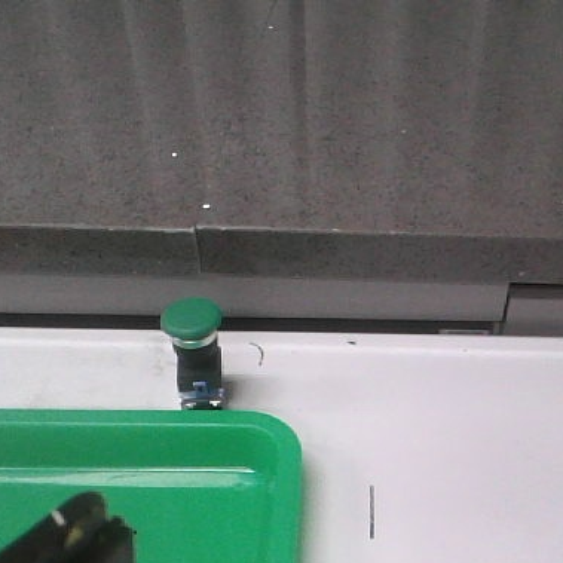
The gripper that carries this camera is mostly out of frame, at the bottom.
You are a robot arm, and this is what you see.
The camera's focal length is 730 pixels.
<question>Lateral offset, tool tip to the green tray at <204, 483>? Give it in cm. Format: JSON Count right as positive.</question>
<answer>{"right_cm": -9.2}</answer>
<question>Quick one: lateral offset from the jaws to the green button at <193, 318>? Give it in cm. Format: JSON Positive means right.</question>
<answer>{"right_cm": -10.1}</answer>
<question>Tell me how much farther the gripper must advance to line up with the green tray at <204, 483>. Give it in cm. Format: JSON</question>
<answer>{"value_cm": 29.2}</answer>
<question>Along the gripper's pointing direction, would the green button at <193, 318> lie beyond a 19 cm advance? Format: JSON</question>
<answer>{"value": true}</answer>
